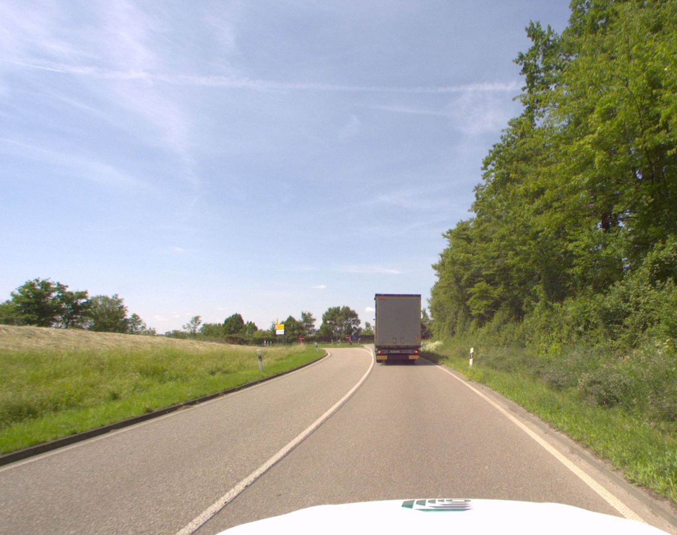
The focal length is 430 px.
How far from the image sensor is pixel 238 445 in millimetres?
6369

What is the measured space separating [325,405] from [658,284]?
887 cm

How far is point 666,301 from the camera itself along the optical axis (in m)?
8.63

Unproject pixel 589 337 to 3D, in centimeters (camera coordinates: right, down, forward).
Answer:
(808, 211, 1224)

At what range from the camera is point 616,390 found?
22.2 feet

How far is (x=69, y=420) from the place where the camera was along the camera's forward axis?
8.17 meters

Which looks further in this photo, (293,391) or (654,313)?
(293,391)

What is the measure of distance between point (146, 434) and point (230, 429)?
1426 millimetres

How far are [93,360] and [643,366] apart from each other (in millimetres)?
14921

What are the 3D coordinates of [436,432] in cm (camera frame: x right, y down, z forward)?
(158, 261, 643)

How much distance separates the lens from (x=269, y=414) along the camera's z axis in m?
8.92

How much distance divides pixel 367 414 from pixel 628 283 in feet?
26.9

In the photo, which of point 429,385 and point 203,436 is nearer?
point 203,436

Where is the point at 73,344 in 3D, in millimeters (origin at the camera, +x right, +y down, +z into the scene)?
(-9442, 2944, 17943)

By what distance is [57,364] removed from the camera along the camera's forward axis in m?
13.4

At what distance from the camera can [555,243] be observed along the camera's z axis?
18001 millimetres

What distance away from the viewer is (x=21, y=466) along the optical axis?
6.22 meters

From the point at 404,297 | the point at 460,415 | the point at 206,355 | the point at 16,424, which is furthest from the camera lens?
the point at 404,297

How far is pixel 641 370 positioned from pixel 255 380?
41.2 ft

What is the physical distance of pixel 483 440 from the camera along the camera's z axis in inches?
225

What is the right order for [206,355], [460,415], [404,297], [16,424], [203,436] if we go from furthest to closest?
[404,297], [206,355], [16,424], [460,415], [203,436]

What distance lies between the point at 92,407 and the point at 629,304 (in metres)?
12.9
